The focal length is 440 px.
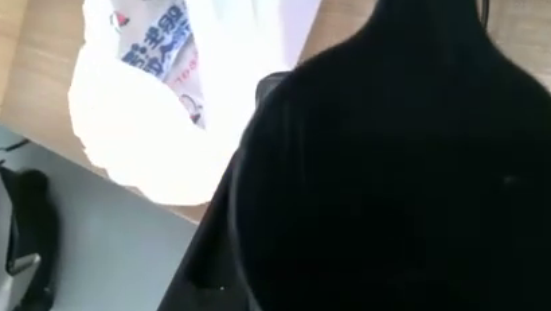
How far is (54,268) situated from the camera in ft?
5.669

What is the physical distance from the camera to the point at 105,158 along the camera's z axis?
1.287ft

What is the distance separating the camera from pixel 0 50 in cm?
72.8

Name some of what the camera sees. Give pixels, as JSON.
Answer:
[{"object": "shopping bag", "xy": [176, 57]}]

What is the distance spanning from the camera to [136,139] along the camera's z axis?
37.5 centimetres
